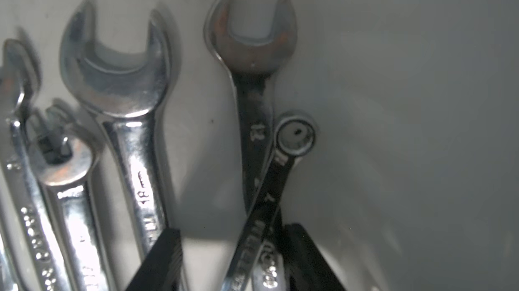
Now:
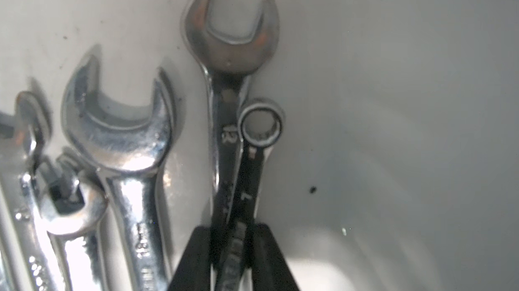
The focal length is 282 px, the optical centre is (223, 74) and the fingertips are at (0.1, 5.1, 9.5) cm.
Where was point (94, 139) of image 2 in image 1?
[91, 83]
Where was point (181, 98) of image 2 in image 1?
[177, 44]
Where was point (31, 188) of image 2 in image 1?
[22, 138]
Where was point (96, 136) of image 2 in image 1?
[93, 80]
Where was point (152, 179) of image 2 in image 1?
[150, 124]
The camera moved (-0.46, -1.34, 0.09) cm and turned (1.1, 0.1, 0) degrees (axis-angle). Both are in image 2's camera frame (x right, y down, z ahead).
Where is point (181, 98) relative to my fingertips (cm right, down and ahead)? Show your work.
Match in image 1: (177, 44)
Lens distortion: small, but non-square pixels can throw off triangulation
Depth: about 8.9 cm
Right of the camera = (x - centre x) * depth / focal length = (181 - 223) * 8.9 / 282 = -1.3 cm
Down from the camera = (y - centre y) * depth / focal length = (98 - 74) * 8.9 / 282 = 0.8 cm
From the fingertips = (right, down, depth) - fingertips = (-1.3, 0.8, 8.9) - (0.1, 5.1, 9.5) = (-1.4, -4.3, -0.6) cm
Is that point where the fingertips would close? no
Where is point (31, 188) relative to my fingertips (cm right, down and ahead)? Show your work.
Match in image 1: (22, 138)
Lens distortion: small
Without the rotation = (22, 138) rotated by (-1.1, -0.1, 0) degrees = (20, 144)
Disparity in y = 144 - 188 = -44 px
Pixels from centre = 144 - 74 = 70 px
Depth = (focal length * move down - pixels from centre * move ahead) / disparity = (282 * (-1.34) - 70 * 0.09) / (-44) = (-377.88 - 6.3) / (-44) = -384.18 / (-44) = 8.7 cm
Right of the camera: about -6.0 cm
Down from the camera: about 3.3 cm
From the fingertips = (right, down, depth) - fingertips = (-6.0, 3.3, 8.7) - (0.1, 5.1, 9.5) = (-6.1, -1.8, -0.8) cm
Is that point where the fingertips would close? no
